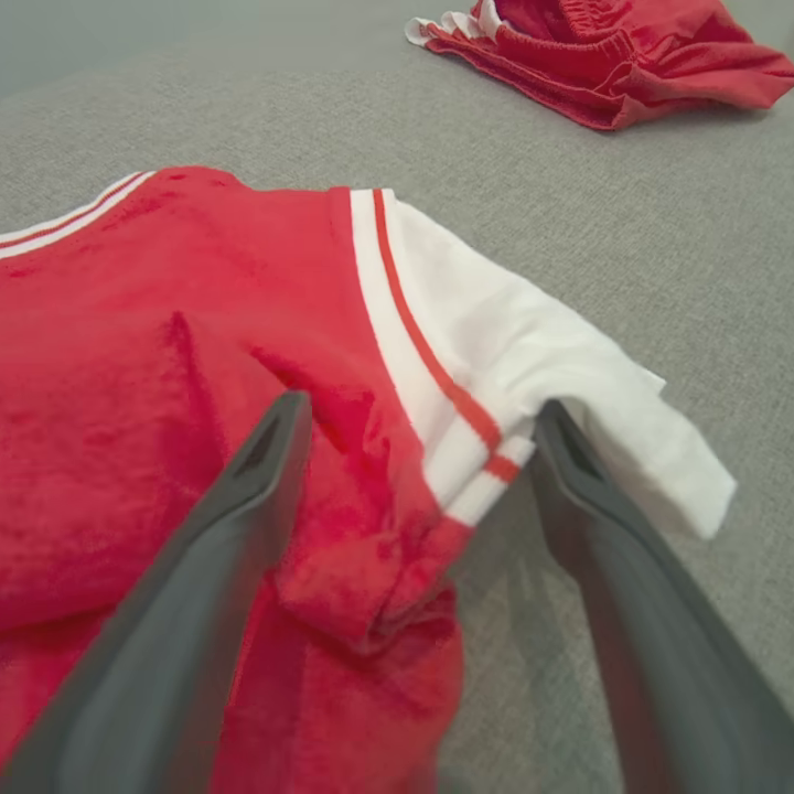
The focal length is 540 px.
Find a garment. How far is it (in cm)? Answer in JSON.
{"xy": [623, 62], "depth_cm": 26.5}
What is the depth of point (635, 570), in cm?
6.8
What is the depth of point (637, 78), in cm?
25.5
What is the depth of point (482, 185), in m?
0.23
